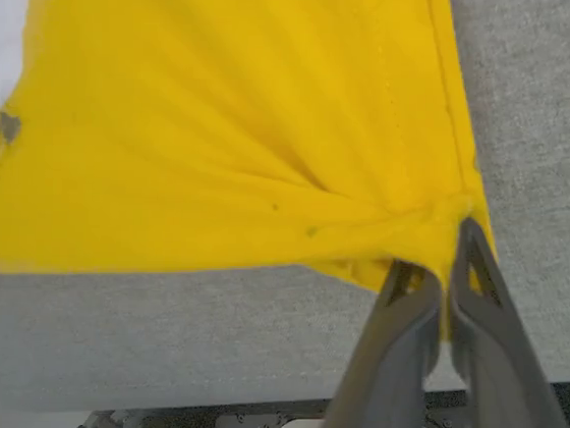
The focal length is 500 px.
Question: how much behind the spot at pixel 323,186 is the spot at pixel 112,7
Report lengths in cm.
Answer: About 2.3 centimetres further away.

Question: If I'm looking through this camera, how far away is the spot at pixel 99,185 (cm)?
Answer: Somewhere near 17.0 centimetres.

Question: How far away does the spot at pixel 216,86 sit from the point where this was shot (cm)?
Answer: Looks like 13.6 centimetres.

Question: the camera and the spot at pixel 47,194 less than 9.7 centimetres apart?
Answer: no

